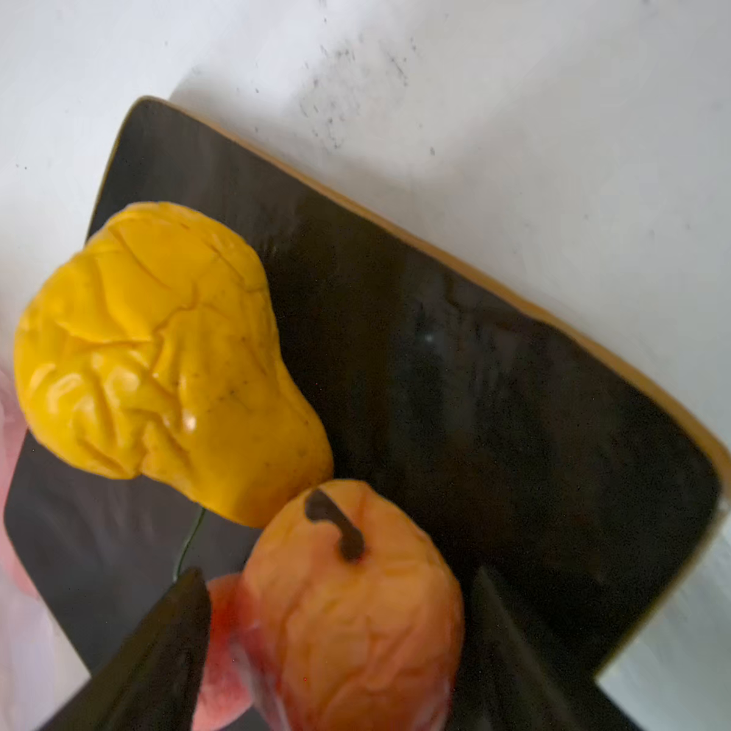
Operator: If you had to point to where the dark tray at (560, 478) is, would you point right or left of centre?
Robot: Right.
Operator: Suppose the yellow fruit at (158, 389) and the pinkish-orange fake fruit at (349, 592) trade spots. Would the yellow fruit at (158, 389) then be the one farther right in the image?
Robot: Yes.
Operator: If a detector's box for the yellow fruit at (158, 389) landed squarely on the pinkish-orange fake fruit at (349, 592), is the box displaced to the right or left of where it belongs?
Robot: Right.
Operator: Poking the dark tray at (560, 478) so it moves away from the image's vertical centre line: right or left side?
Robot: Left.
